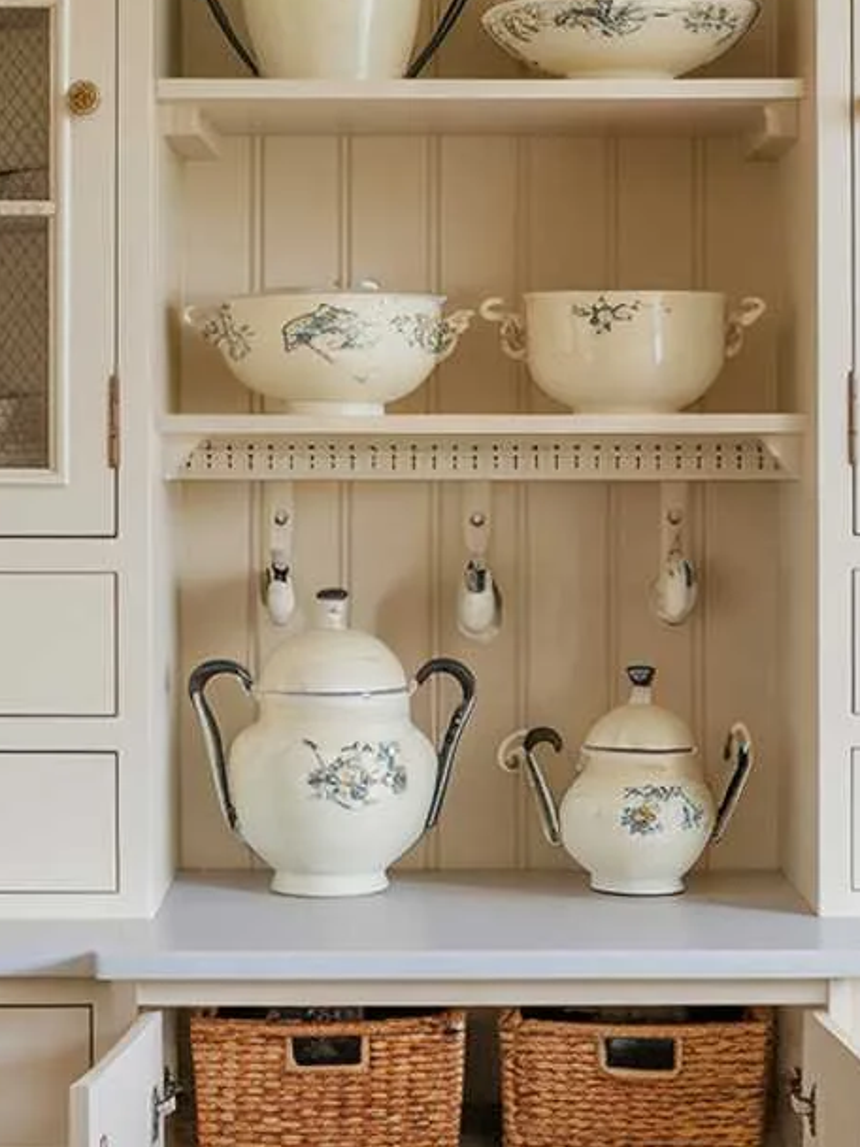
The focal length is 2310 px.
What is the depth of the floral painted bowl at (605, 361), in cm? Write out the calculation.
Endpoints: (478, 314), (765, 314)
True span ≈ 30.3 cm
Apparent span = 765 - 478 = 287 px
Distance from the camera = focal length · true span / apparent span = 2310 · 30.3 / 287 = 243.9 cm
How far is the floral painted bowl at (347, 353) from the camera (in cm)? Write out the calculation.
Endpoints: (178, 320), (478, 320)
True span ≈ 31.5 cm
Apparent span = 478 - 178 = 300 px
Distance from the camera = focal length · true span / apparent span = 2310 · 31.5 / 300 = 242.6 cm
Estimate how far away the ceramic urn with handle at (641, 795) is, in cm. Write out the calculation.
Endpoints: (553, 846), (743, 726)
True span ≈ 23.7 cm
Apparent span = √((743 - 553)² + (846 - 726)²) = 225 px
Distance from the camera = focal length · true span / apparent span = 2310 · 23.7 / 225 = 243.3 cm
